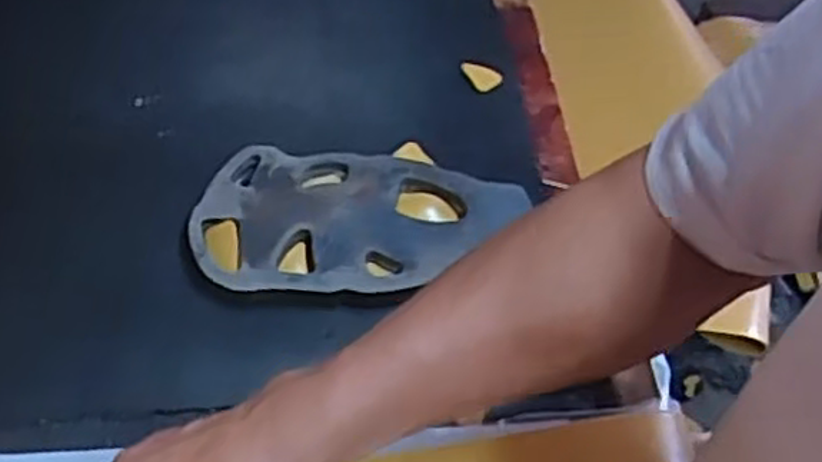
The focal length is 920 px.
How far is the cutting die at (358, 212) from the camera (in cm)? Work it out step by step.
Endpoints: (198, 199), (531, 208)
Physical size ≈ 22.5 cm
Apparent size = √((531 - 198)² + (208 - 199)²) = 333 px
Depth = focal length · physical size / apparent size = 920 · 22.5 / 333 = 62.2 cm
